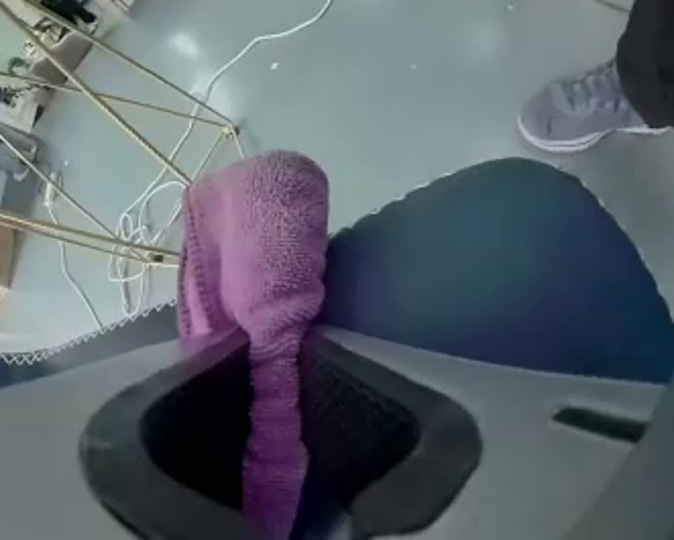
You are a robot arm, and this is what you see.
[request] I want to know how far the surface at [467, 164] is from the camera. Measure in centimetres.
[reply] Close to 51.0 cm.
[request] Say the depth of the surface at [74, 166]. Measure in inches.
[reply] Its depth is about 43.3 in.
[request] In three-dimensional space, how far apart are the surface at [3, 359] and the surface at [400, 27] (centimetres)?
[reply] roughly 88.0 cm
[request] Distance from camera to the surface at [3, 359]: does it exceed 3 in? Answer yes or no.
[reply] yes
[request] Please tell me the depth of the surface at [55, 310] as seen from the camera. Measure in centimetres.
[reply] The camera is 93.1 cm from the surface at [55, 310].
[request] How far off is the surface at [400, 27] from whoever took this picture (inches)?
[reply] I'd estimate 22.6 in.
